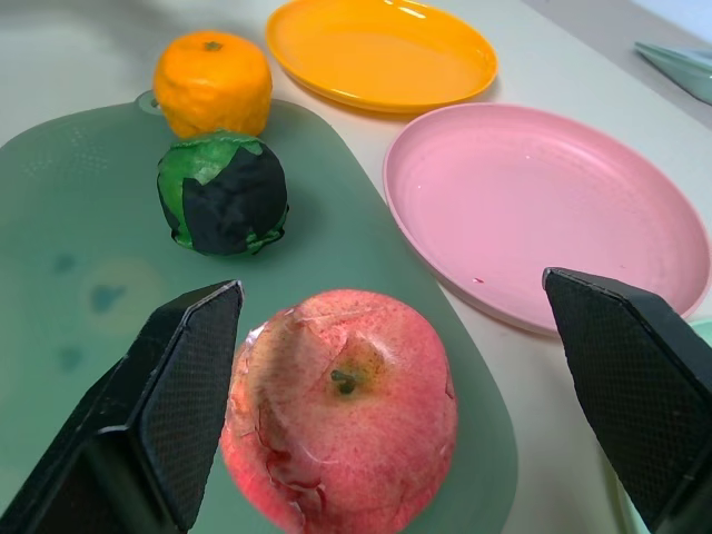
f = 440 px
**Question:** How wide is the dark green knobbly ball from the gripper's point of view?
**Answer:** roughly 5.7 centimetres

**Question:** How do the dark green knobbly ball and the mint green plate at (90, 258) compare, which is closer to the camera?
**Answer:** the dark green knobbly ball

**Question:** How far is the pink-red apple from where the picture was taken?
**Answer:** roughly 11.7 centimetres

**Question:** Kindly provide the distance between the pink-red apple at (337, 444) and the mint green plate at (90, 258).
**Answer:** roughly 17.5 centimetres

